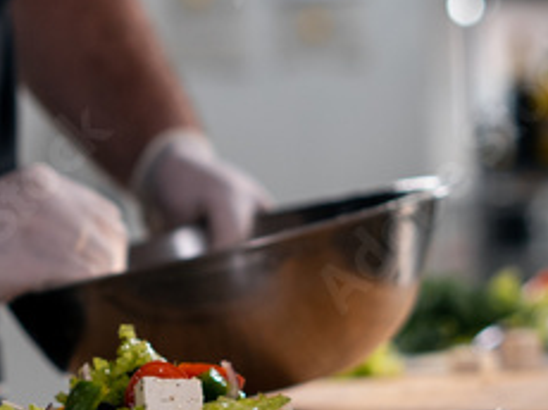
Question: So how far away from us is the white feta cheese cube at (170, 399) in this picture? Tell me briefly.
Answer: Estimated at 901 mm.

